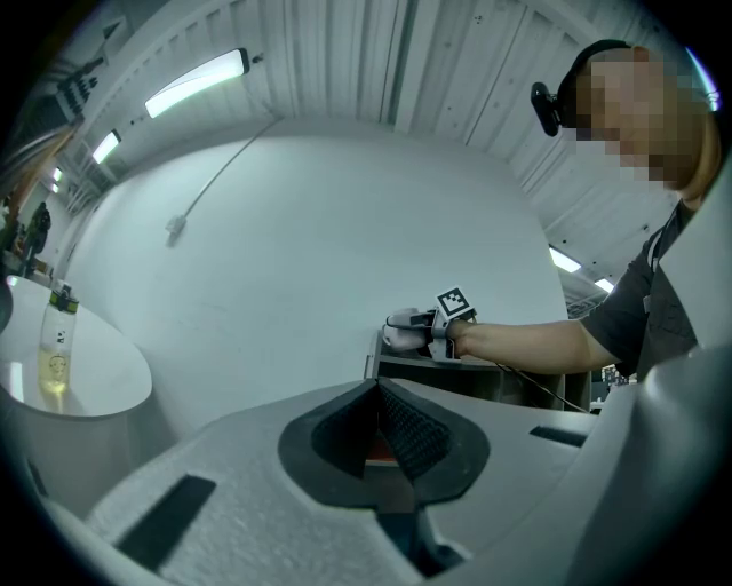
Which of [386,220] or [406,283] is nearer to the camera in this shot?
[406,283]

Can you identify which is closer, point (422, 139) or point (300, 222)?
point (300, 222)

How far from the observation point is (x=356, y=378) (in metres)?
0.45

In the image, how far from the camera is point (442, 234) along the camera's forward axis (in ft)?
2.15

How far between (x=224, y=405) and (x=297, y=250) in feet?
1.86

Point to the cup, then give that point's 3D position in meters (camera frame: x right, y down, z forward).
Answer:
[400, 332], at (0.069, 0.088, 0.385)

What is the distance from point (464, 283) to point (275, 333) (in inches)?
25.98

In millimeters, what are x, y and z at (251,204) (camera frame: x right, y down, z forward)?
(-536, -404, 637)

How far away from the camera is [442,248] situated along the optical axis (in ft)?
2.07

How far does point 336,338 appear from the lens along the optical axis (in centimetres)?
48.8

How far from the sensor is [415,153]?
871 millimetres

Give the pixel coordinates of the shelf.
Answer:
(493, 378)

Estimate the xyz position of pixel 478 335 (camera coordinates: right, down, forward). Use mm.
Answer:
(216, 84, 308)

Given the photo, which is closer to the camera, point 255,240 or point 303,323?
point 303,323

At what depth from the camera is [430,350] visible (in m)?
0.35

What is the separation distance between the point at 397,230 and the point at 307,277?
1.236 feet

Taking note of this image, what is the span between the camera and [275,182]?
2.270 feet

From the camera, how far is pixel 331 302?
522 mm

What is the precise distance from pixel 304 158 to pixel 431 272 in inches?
35.54
